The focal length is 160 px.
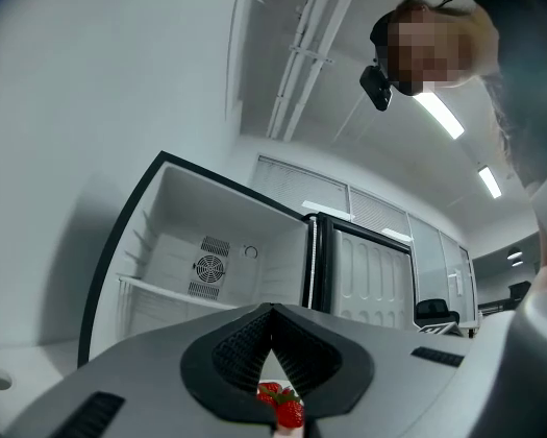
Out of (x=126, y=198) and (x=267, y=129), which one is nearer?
(x=126, y=198)

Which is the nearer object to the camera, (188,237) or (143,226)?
(143,226)

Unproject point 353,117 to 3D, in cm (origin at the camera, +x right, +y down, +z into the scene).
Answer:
(124.7, -159.3, 209.5)

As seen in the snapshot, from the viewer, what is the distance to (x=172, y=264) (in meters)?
0.393

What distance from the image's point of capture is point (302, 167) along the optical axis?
1730 mm

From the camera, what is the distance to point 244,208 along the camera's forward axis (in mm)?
387

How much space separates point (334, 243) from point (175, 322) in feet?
1.559

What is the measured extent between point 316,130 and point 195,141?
6.555 feet

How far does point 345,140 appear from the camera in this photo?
230.0 centimetres

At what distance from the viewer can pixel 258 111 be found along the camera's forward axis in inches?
80.46

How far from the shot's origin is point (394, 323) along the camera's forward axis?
13.30 inches

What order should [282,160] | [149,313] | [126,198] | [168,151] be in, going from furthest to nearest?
[282,160], [168,151], [126,198], [149,313]

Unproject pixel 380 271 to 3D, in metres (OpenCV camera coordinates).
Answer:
(0.315, 0.150, 0.397)

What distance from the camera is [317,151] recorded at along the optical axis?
76.71 inches

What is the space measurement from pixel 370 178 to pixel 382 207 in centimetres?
44.5

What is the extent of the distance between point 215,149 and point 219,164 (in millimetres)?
195

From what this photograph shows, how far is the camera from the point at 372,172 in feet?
6.925

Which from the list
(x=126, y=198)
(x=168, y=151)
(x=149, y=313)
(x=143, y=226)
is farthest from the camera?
(x=168, y=151)

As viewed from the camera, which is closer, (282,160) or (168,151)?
(168,151)

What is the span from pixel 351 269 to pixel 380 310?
0.153 metres

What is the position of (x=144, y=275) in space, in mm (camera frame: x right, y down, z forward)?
(-343, 148, 331)

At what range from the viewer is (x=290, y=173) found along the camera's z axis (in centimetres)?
167.3

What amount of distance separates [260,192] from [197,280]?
1.151 m
